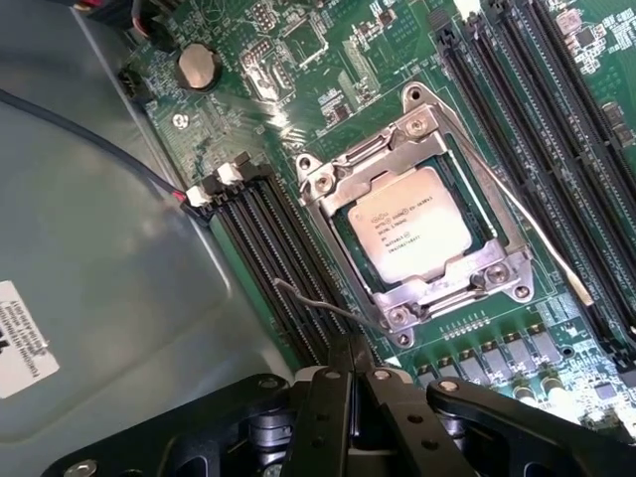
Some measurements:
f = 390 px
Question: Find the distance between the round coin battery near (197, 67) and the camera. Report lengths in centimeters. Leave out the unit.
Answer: 18.4

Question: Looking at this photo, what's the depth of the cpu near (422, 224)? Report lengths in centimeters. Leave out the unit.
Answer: 16.4

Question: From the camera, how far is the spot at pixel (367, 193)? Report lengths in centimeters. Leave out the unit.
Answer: 16.9

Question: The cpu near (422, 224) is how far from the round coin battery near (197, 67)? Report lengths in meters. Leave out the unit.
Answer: 0.128

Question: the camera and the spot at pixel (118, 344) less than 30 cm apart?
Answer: yes

